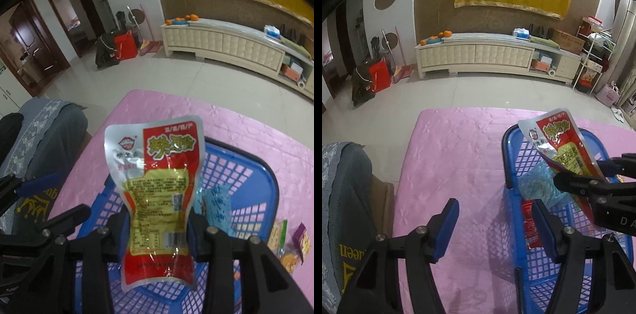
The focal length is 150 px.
Report the depth value at the spot at (575, 153). In cm, please. A rough figure will do.
14 cm
Tell me how far into the scene the basket at (506, 154) sits, measured from the camera. In cm, please. A rough figure will do.
17 cm
Compare the depth of the spot at (563, 129) and the white cabinet at (477, 55). Which is farther?
the white cabinet at (477, 55)
The spot at (549, 62) closer than the spot at (449, 222)? (Y/N)
N
So which is further, the spot at (532, 65) or the spot at (563, 114)?
the spot at (532, 65)
Find the depth of the spot at (471, 105). In cm, please. A rough figure will do.
106 cm
How far is the white cabinet at (477, 55) to the basket at (506, 154)? In cm, please. A rough figure will do.
135 cm
